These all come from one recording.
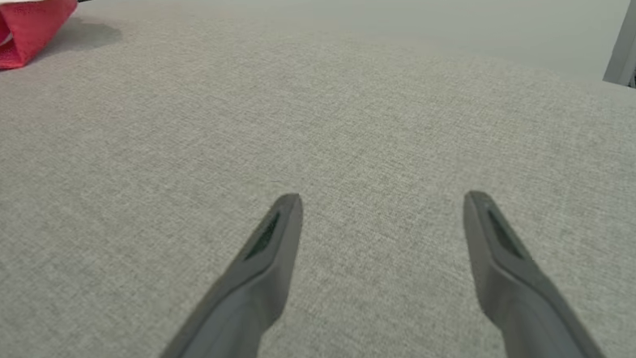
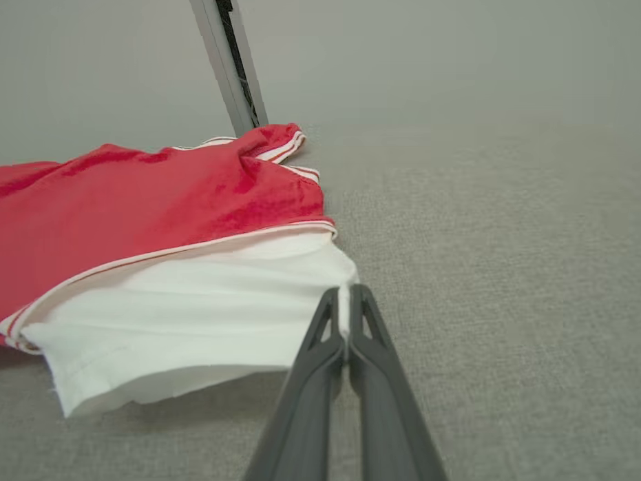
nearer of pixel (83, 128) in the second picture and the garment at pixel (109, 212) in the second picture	garment at pixel (109, 212) in the second picture
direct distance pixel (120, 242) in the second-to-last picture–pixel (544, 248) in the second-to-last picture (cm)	15.9
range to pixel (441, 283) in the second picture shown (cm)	18.0
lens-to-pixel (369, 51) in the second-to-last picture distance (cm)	30.1
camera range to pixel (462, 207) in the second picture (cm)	23.2
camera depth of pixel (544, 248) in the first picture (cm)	13.8
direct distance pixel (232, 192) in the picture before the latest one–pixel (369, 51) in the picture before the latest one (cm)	17.6
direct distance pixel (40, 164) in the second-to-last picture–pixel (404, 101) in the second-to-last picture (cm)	19.0
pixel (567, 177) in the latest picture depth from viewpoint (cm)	25.0
